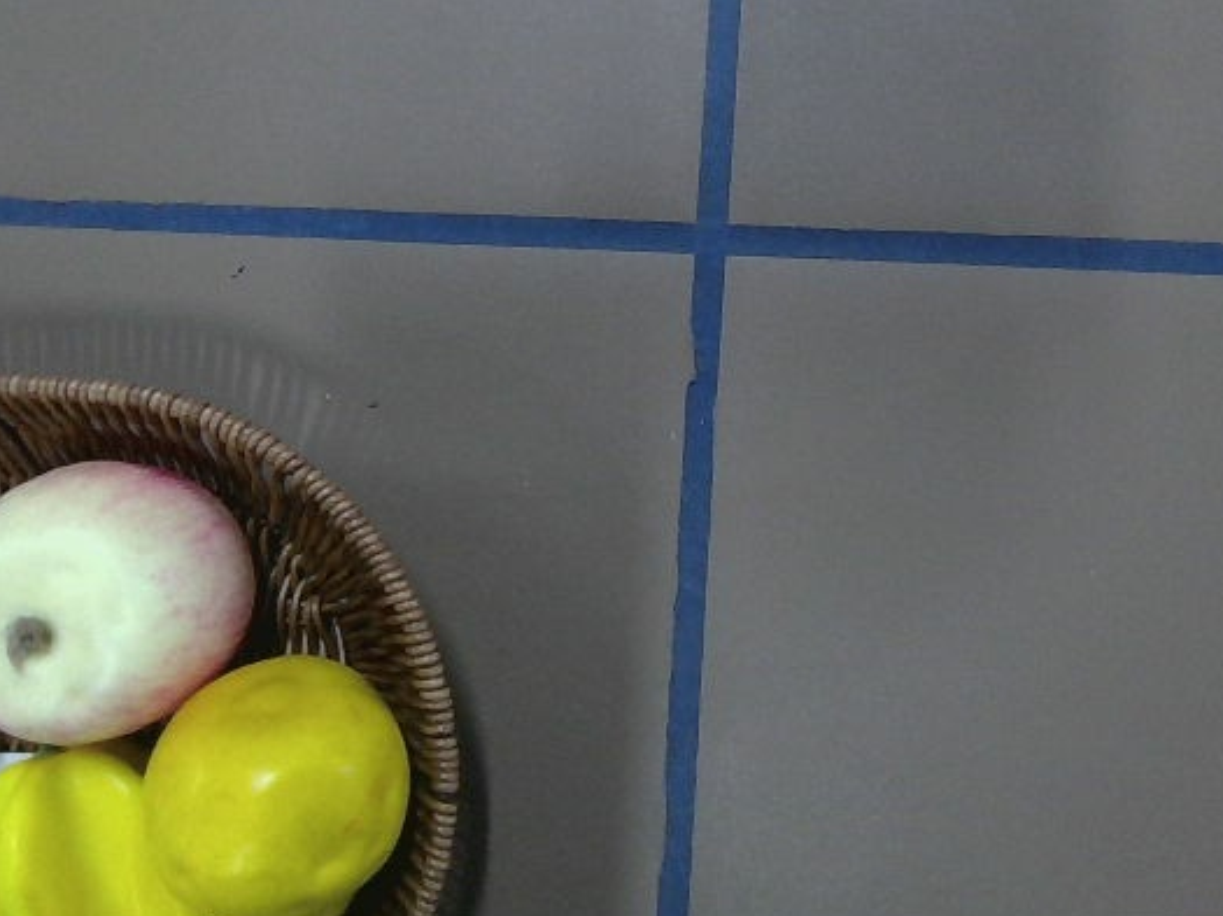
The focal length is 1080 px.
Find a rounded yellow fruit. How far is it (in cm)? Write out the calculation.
Pixel: (276, 777)
Endpoints: (145, 791), (408, 791)
Size in the image = 408 − 145 = 263 px
Actual size ≈ 6.8 cm
Distance = focal length × actual size / size in the image = 1080 × 6.8 / 263 = 27.9 cm
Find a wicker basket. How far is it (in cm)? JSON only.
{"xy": [338, 600], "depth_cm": 34.7}
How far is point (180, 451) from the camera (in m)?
0.336
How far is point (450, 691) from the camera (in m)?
0.356
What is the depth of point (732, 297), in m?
0.347
